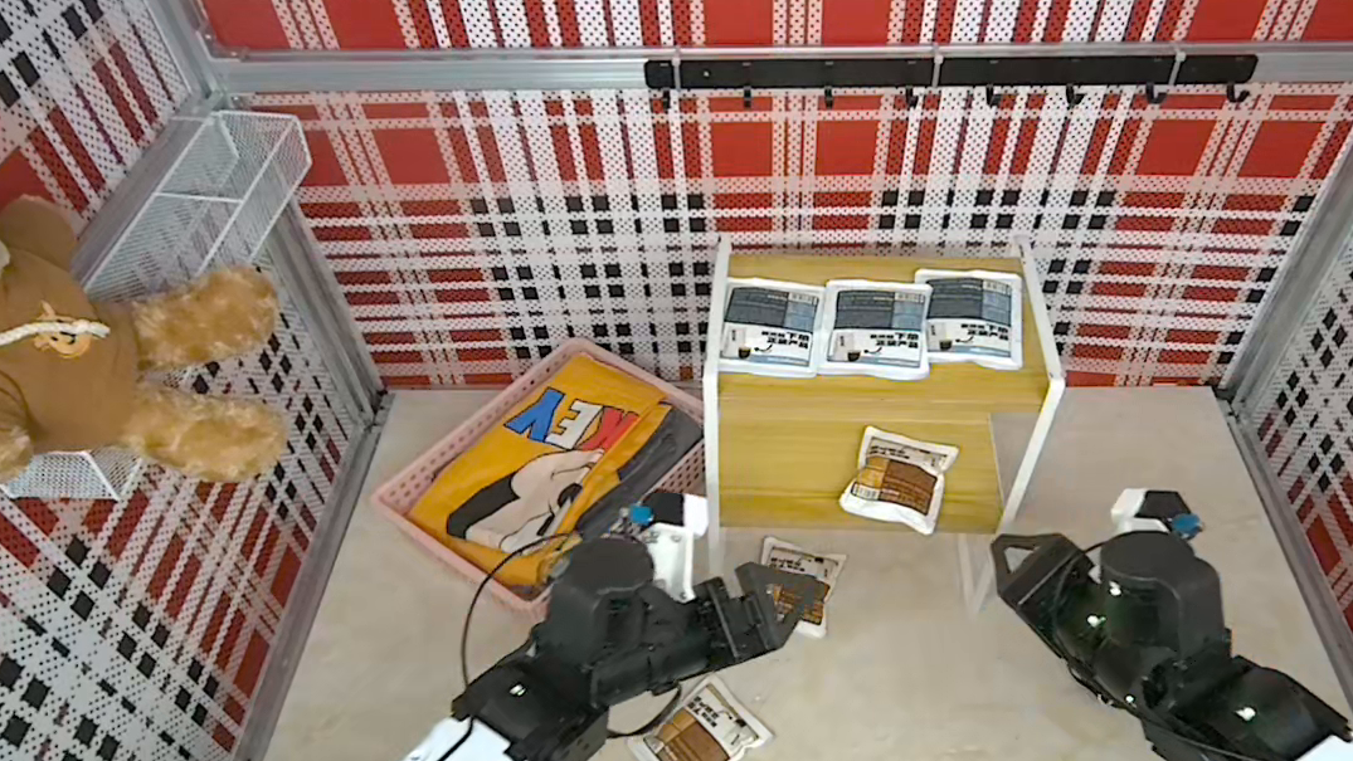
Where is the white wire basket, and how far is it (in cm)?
(218, 186), 90.0 cm
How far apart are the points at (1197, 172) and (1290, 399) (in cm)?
33.7
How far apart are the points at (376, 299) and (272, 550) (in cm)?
34.0
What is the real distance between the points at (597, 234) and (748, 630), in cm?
61.9
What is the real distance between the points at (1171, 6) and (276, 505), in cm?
109.1
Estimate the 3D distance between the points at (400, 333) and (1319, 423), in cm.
116.8
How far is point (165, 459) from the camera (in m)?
0.643
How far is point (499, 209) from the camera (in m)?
1.075
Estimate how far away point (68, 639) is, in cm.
74.8
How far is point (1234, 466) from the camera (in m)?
1.162
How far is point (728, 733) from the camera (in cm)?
90.5
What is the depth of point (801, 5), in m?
0.889
